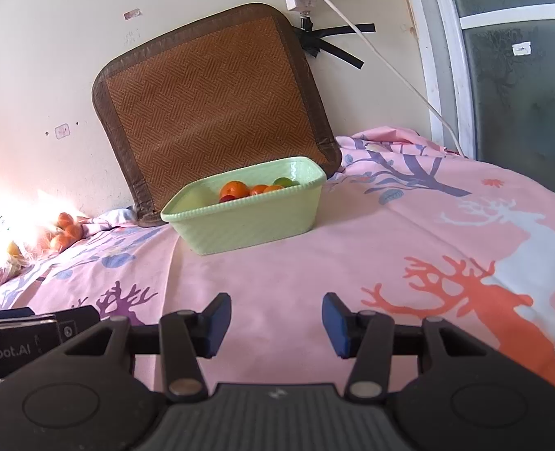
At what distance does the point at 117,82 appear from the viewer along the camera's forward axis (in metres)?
0.451

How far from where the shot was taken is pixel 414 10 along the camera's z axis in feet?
1.561

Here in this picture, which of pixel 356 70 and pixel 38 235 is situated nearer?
pixel 38 235

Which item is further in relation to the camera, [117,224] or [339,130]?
[339,130]

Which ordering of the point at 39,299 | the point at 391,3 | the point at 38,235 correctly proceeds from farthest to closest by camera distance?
the point at 391,3 > the point at 38,235 > the point at 39,299

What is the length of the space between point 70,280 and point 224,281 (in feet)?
0.783

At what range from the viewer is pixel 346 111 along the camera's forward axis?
1.831 feet

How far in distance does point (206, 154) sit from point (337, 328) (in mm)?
477

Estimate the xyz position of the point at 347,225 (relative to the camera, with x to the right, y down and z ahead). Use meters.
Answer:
(0.070, 0.000, 0.301)

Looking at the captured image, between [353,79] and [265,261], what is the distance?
0.442 m

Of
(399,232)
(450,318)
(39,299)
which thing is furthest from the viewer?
(39,299)

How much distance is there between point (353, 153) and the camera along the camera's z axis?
1.700 ft

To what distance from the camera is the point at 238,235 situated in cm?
29.8

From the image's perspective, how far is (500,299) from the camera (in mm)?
158

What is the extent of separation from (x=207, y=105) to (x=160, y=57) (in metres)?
0.127

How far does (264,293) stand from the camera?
0.753ft

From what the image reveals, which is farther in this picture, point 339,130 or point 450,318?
point 339,130

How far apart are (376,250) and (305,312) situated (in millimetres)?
89

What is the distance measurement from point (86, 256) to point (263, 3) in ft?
1.744

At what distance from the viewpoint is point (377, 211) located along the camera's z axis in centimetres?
31.5

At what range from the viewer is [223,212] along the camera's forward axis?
280mm

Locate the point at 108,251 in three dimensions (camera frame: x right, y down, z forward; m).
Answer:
(-0.247, 0.037, 0.395)

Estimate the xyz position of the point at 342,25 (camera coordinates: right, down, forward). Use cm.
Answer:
(12.7, -38.9, 49.1)
